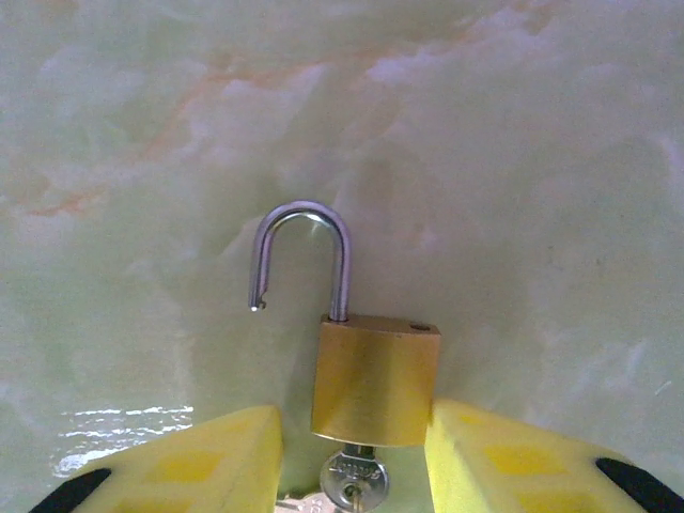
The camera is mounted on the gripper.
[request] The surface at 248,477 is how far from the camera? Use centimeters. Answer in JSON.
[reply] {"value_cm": 6.7}
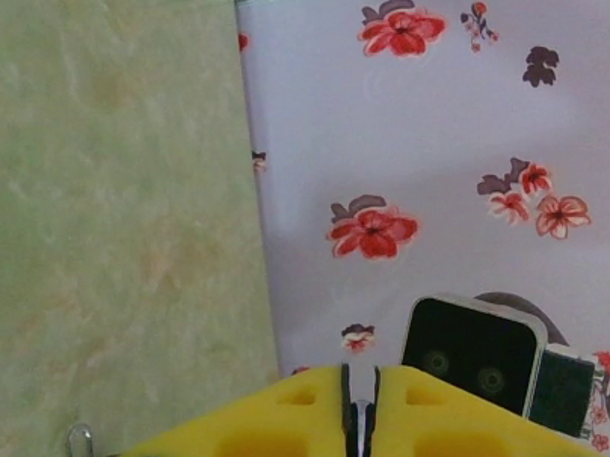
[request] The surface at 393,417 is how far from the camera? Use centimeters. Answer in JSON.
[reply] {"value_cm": 7.4}
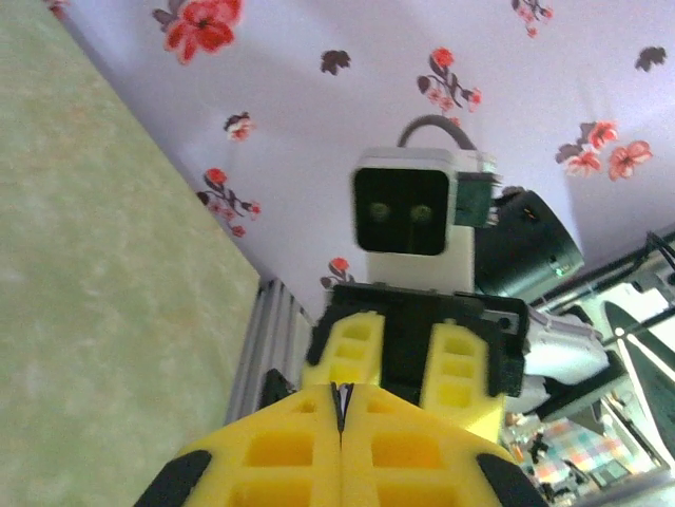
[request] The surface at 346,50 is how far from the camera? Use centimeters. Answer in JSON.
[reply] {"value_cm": 57.2}
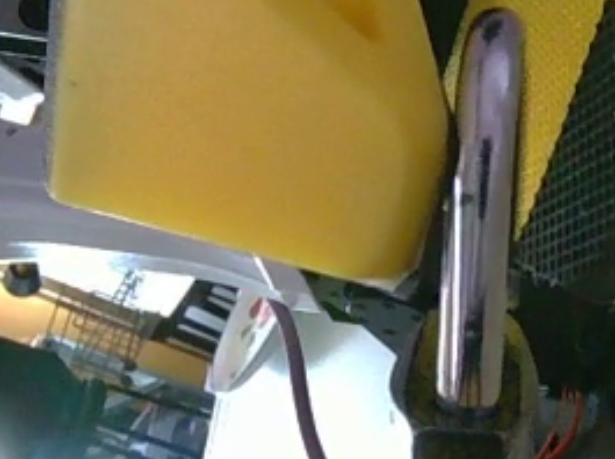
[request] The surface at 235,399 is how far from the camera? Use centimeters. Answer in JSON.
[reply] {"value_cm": 92.1}
